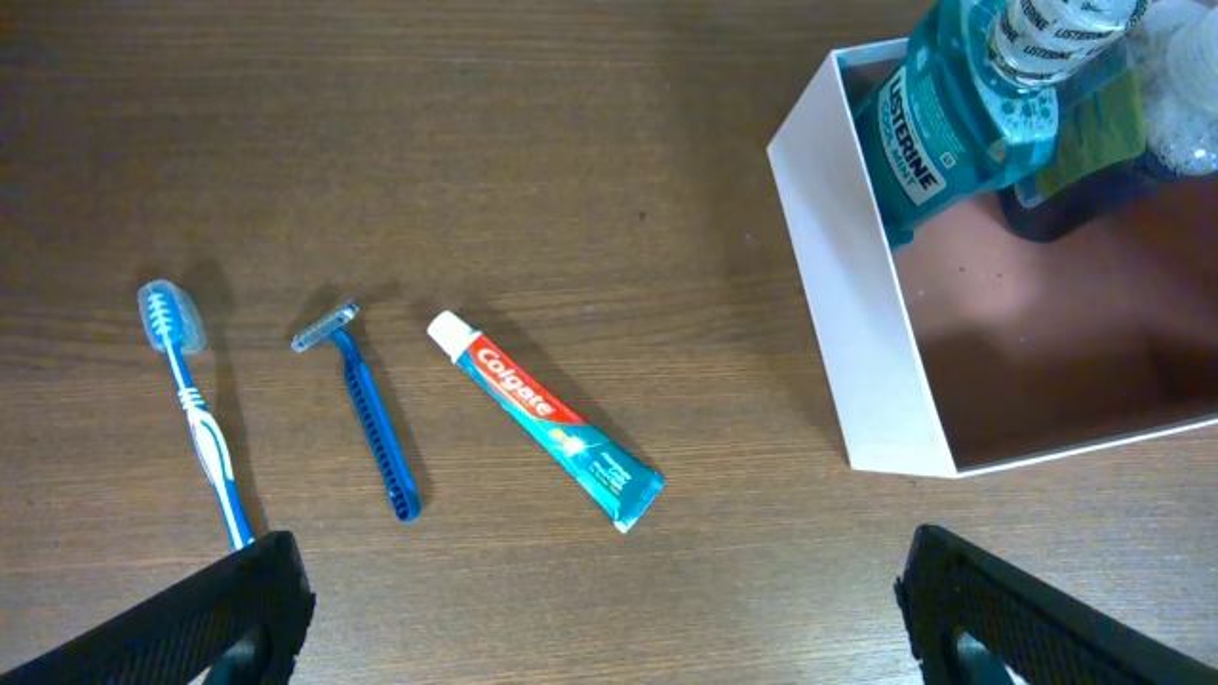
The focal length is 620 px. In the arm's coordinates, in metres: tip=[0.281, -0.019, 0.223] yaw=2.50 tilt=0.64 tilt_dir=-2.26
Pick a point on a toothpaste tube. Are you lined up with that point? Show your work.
Toothpaste tube: at (619, 482)
Going straight down, the gripper lands at: (589, 491)
Gap right in the picture ~ 0.016 m
Gap up in the picture ~ 0.004 m
Picture right, in the arm's axes = (cos(yaw), sin(yaw)) = (cos(2.50), sin(2.50)) = (-0.801, 0.598)
Picture up, in the arm's axes = (-sin(yaw), cos(yaw)) = (-0.598, -0.801)
Move = gap right * picture right + gap up * picture up = 0.016 * (-0.801, 0.598) + 0.004 * (-0.598, -0.801) = (-0.015, 0.006) m
New position = tip + move = (0.281, -0.019) + (-0.015, 0.006) = (0.266, -0.013) m
Distance to move = sqrt((-0.015)**2 + 0.006**2) = 0.016 m
Lined up (within 0.02 m)? 0.016 < 0.02, so yes
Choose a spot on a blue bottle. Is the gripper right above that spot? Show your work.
Blue bottle: at (958, 120)
Going straight down, the gripper lands at: (589, 491)
Gap right in the picture ~ 0.137 m
Gap up in the picture ~ 0.144 m
Picture right, in the arm's axes = (cos(yaw), sin(yaw)) = (cos(2.50), sin(2.50)) = (-0.801, 0.598)
Picture up, in the arm's axes = (-sin(yaw), cos(yaw)) = (-0.598, -0.801)
Move = gap right * picture right + gap up * picture up = 0.137 * (-0.801, 0.598) + 0.144 * (-0.598, -0.801) = (-0.196, -0.033) m
New position = tip + move = (0.281, -0.019) + (-0.196, -0.033) = (0.085, -0.052) m
Distance to move = sqrt((-0.196)**2 + (-0.033)**2) = 0.199 m
Lined up (within 0.02 m)? 0.199 >= 0.02, so no
